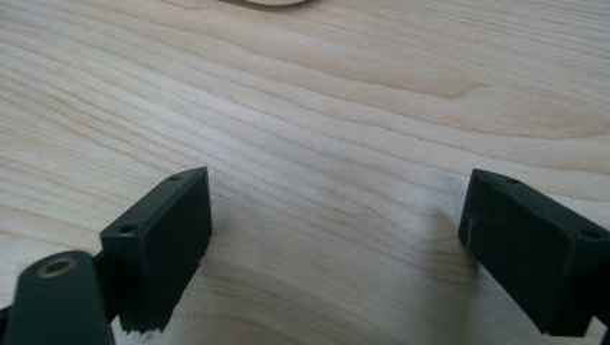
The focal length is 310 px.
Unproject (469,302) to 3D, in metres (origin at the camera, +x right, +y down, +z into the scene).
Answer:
(0.050, 0.039, 0.094)

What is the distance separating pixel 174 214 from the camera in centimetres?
7.3

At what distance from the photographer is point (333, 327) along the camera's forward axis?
0.300 ft

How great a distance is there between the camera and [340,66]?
13.6 centimetres

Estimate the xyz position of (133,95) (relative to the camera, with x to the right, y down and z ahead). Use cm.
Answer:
(-7.2, -3.2, 13.1)

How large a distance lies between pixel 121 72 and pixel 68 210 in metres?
0.063

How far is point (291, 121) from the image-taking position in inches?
4.86

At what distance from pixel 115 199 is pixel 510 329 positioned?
0.134m

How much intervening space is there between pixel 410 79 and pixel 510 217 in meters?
0.078

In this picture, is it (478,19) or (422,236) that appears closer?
(422,236)

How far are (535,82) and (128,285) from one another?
0.532 ft

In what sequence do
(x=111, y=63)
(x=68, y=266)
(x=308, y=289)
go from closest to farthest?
1. (x=68, y=266)
2. (x=308, y=289)
3. (x=111, y=63)

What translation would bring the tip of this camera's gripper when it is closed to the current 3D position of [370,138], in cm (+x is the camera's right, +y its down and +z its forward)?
(1.6, -1.9, 0.7)

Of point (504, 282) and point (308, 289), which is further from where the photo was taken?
point (308, 289)

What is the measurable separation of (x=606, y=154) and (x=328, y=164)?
10.3cm

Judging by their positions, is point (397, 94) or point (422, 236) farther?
point (397, 94)

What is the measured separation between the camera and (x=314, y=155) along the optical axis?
0.381 feet

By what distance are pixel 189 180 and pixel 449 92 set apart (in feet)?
0.354

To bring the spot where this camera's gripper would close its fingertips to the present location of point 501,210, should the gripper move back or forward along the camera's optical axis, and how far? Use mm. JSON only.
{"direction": "back", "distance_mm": 37}

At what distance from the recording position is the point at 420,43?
14.2 centimetres

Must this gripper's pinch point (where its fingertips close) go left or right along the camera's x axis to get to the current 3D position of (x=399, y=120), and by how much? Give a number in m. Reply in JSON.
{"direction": "right", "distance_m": 0.028}

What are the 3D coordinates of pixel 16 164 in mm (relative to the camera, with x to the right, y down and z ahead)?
(-109, -3, 117)

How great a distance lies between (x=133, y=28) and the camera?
149 mm

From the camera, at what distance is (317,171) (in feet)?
0.372

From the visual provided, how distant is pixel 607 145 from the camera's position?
11.7cm

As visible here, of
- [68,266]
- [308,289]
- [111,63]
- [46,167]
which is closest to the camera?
[68,266]

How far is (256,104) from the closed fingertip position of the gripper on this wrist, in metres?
0.047
